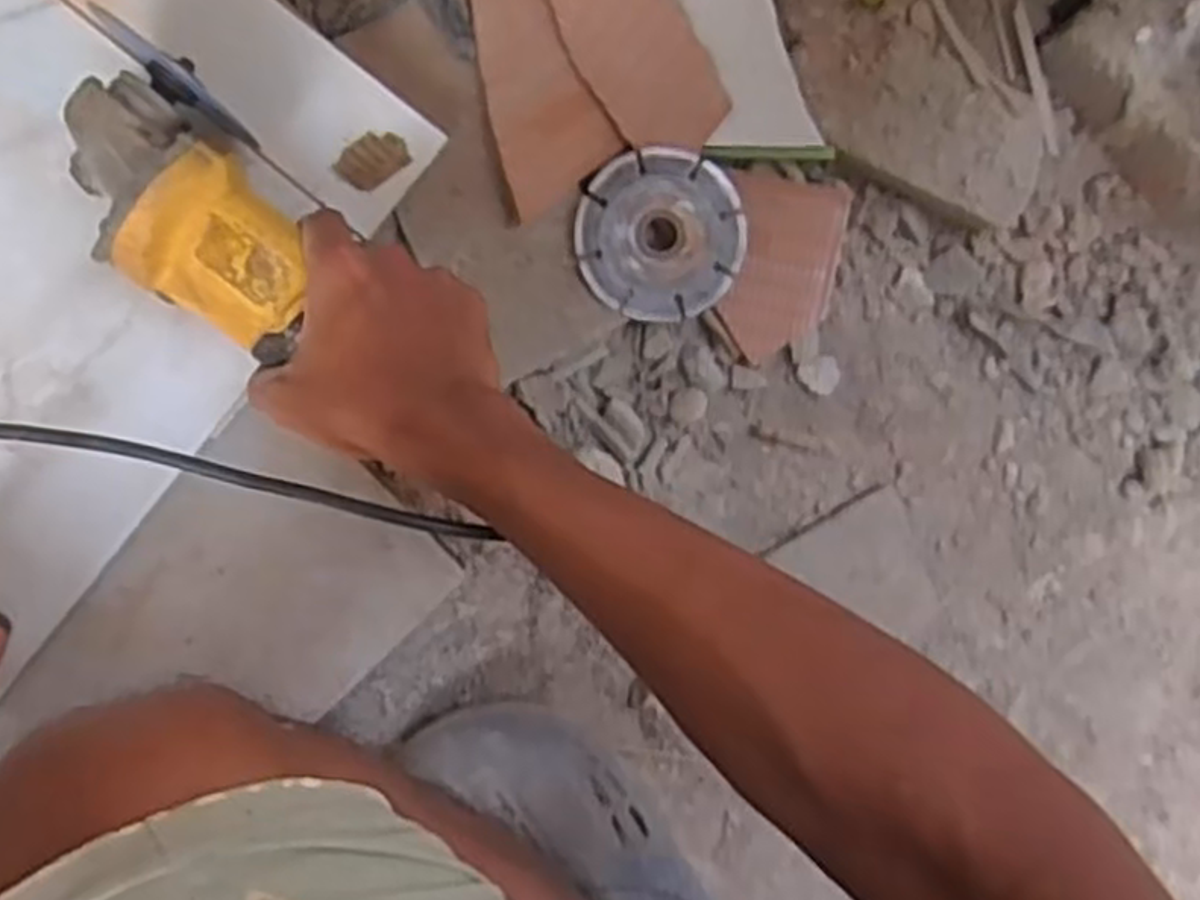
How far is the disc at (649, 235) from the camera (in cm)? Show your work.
Edge pixels: (659, 146), (659, 324)
True size ≈ 10.2 cm
Size in pixels = 324 − 146 = 178 px
Focal length ≈ 1090 px
Distance = focal length × true size / size in pixels = 1090 × 10.2 / 178 = 62.5 cm
